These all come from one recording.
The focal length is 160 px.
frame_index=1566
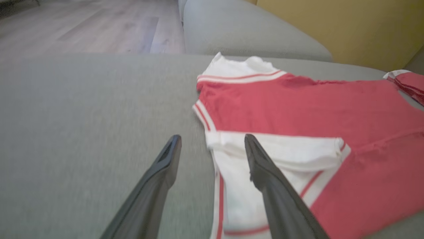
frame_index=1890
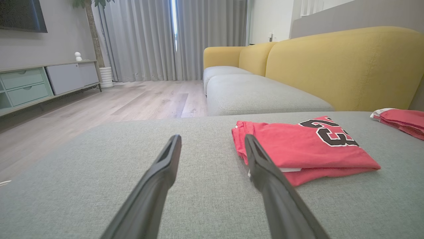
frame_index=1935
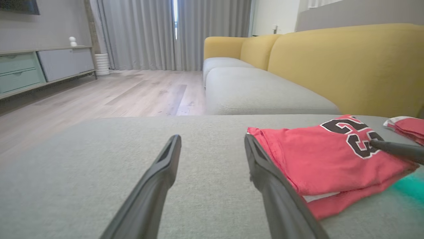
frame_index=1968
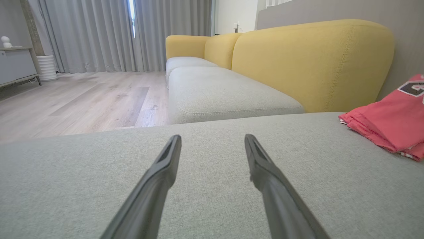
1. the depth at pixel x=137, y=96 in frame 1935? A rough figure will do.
Roughly 181 centimetres.
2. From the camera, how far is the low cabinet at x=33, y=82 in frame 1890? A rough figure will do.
Roughly 150 centimetres.
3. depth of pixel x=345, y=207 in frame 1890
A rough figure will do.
Roughly 20 centimetres.
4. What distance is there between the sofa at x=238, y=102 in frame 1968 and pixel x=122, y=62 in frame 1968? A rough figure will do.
Roughly 335 centimetres.
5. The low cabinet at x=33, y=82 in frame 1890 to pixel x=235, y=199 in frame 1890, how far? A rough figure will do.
Roughly 227 centimetres.
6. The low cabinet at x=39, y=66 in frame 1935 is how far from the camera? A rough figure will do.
Roughly 156 centimetres.
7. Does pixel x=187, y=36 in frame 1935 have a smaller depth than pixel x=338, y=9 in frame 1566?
Nope.
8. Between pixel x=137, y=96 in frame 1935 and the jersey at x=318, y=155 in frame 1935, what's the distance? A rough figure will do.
Roughly 189 centimetres.
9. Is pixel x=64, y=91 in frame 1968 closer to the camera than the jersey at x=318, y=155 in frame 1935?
Nope.
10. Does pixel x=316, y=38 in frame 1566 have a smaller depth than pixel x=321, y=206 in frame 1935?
Nope.
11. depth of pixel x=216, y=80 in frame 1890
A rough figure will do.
Roughly 132 centimetres.
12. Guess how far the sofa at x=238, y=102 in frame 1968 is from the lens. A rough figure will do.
Roughly 62 centimetres.
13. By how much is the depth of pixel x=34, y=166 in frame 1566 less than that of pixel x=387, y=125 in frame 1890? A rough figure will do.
27 centimetres.
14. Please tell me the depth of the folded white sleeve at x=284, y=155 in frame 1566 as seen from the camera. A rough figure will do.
Roughly 16 centimetres.
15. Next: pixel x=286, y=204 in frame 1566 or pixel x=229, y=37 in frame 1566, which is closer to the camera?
Pixel x=286, y=204 in frame 1566.
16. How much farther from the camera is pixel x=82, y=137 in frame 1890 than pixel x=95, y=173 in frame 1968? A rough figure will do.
18 centimetres.
